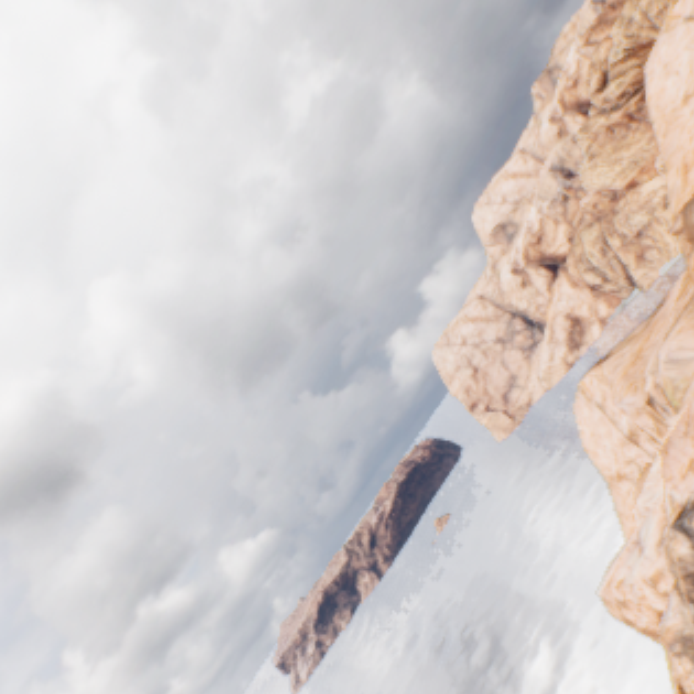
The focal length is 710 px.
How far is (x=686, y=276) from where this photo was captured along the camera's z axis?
3784cm

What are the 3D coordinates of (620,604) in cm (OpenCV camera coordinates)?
(876, 857, 2308)

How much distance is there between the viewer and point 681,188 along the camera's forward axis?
3600cm

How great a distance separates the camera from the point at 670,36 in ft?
127

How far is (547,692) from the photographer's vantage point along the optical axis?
69.0 meters

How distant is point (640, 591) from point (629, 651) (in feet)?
154

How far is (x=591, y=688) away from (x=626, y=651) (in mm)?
4726

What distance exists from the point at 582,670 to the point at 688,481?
59.1 m

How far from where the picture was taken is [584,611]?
2922 inches

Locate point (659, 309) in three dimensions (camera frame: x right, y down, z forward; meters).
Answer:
(17.31, -1.58, 42.57)

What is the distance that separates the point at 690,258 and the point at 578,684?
47123 millimetres

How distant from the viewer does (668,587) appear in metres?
20.0

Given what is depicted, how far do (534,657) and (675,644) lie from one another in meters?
65.4

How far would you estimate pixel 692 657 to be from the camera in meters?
18.4

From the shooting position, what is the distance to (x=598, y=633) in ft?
224

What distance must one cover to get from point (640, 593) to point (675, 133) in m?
24.3

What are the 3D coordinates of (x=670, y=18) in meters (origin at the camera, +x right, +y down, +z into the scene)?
(15.60, -15.61, 39.29)

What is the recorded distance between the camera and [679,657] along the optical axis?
18802 mm
